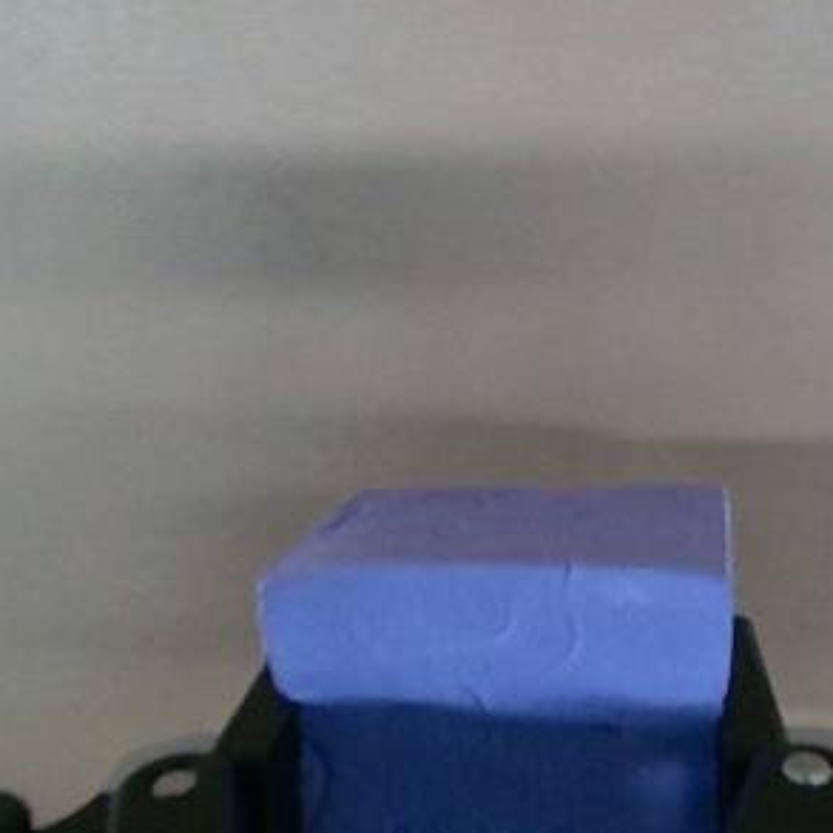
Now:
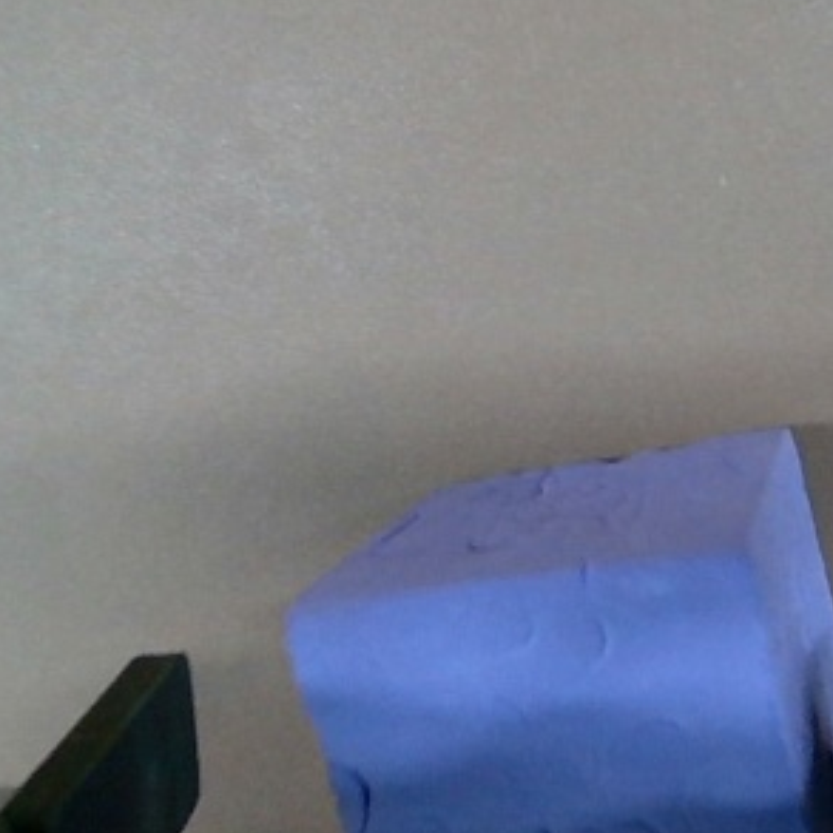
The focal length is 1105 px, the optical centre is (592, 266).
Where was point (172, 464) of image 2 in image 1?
[74, 724]
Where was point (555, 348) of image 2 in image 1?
hidden
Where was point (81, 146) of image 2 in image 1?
[48, 496]
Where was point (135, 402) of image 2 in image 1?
[55, 676]
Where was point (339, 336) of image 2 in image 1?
[212, 685]
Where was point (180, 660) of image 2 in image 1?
on the gripper
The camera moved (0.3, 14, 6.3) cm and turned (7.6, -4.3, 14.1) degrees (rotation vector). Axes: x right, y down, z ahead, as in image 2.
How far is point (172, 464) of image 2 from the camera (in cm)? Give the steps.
Match in image 1: (74, 724)
Lens distortion: small
Without the rotation = (74, 724) rotated by (-7.6, 4.3, -14.1) degrees = (287, 1000)
Shift in y = 1000 - 464 = 536 px
Pixels from centre = 1000 - 266 = 734 px
Depth = (focal length · move down - pixels from centre · move ahead) / shift = (1105 · 14 - 734 · 6.3) / 536 = (15470 - 4624.2) / 536 = 10845.8 / 536 = 20.2 cm
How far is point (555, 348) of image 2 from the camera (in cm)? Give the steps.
Match in image 1: hidden, so can't triangulate
Depth by eye ≈ 18.1 cm
